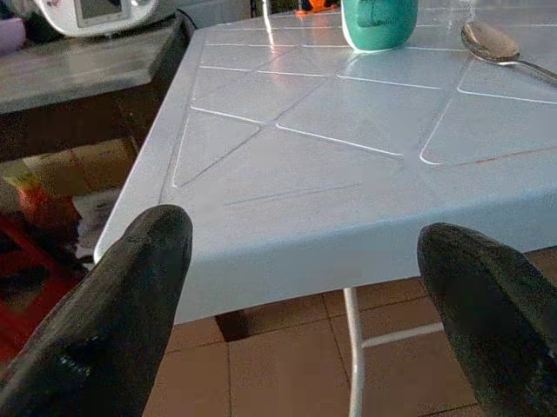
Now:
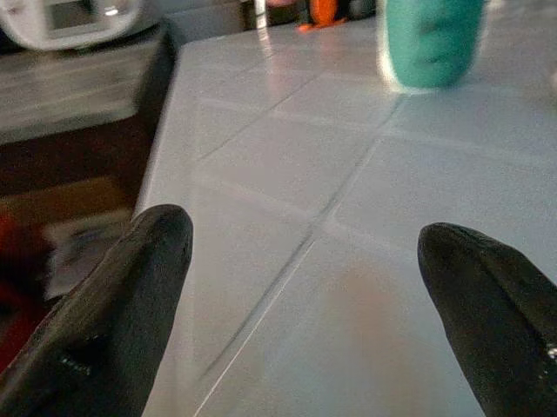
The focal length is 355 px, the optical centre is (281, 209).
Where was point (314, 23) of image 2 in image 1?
[307, 9]
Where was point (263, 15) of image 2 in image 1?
[265, 5]
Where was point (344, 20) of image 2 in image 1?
[334, 6]
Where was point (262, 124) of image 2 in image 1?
[246, 78]
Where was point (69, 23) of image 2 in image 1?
[97, 13]
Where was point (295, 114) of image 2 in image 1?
[273, 71]
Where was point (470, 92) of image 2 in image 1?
[412, 51]
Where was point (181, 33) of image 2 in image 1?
[194, 22]
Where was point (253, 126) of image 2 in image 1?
[240, 80]
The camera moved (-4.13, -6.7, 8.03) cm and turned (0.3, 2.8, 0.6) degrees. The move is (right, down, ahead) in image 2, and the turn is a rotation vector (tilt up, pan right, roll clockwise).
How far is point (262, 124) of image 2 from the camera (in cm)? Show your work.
Match in image 1: (246, 78)
Lens distortion: small
With the camera's turn undone = (246, 78) rotated by (-0.3, -2.8, -0.6) degrees = (227, 80)
Disparity in y = 80 - 124 = -44 px
Pixels from centre = 80 - 209 = -129 px
Depth = (focal length * move down - pixels from centre * move ahead) / disparity = (355 * (-6.7) - (-129) * 8.03) / (-44) = (-2378.5 - (-1035.87)) / (-44) = -1342.63 / (-44) = 30.5 cm
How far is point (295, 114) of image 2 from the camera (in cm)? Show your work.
Match in image 1: (273, 71)
Lens distortion: small
With the camera's turn undone = (273, 71) rotated by (-0.3, -2.8, -0.6) degrees = (254, 73)
Disparity in x = 254 - 295 = -41 px
Pixels from centre = 254 - 281 = -27 px
Depth = (focal length * move right - pixels from centre * move ahead) / disparity = (355 * (-4.13) - (-27) * 8.03) / (-41) = (-1466.15 - (-216.81)) / (-41) = -1249.34 / (-41) = 30.5 cm
